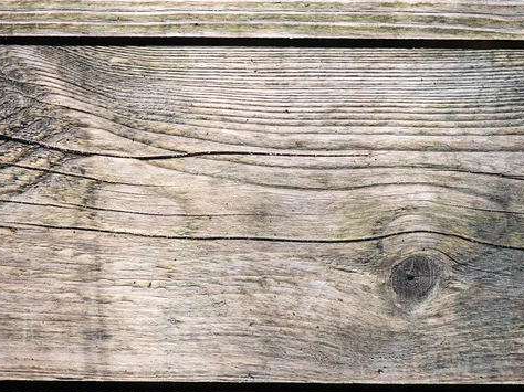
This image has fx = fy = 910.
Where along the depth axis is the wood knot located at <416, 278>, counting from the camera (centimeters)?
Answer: 37.8 centimeters.
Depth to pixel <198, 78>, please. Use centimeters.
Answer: Looks like 38.4 centimeters.
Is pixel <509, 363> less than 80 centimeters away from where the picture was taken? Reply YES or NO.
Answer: YES
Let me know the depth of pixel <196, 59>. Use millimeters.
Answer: Somewhere near 384 millimeters.
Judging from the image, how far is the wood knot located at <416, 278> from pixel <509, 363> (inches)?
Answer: The distance is about 2.1 inches.
